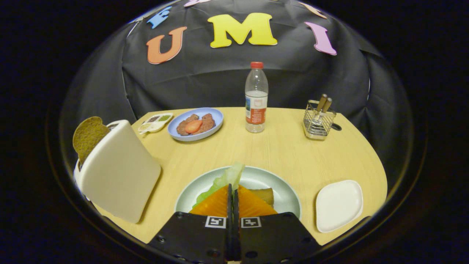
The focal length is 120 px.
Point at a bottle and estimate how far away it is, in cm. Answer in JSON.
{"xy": [256, 89], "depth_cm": 28.8}
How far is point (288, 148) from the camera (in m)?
0.299
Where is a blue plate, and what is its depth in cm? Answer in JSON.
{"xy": [202, 111], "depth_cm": 48.9}
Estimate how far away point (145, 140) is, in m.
0.370
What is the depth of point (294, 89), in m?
0.585
